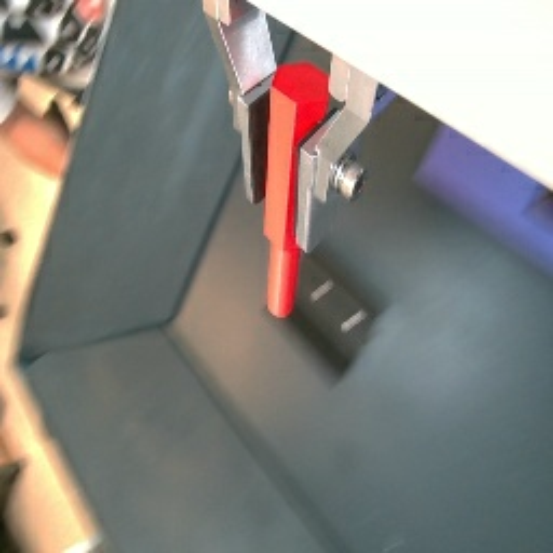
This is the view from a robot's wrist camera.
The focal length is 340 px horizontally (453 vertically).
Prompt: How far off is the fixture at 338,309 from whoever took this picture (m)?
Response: About 0.435 m.

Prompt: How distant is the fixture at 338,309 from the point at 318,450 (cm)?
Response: About 14.7 cm.

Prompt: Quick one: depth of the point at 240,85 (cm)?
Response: About 12.5 cm.

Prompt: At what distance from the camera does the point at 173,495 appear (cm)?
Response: About 45.5 cm.

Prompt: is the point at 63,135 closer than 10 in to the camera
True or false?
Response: False.

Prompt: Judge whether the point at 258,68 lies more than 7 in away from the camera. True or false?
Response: False.

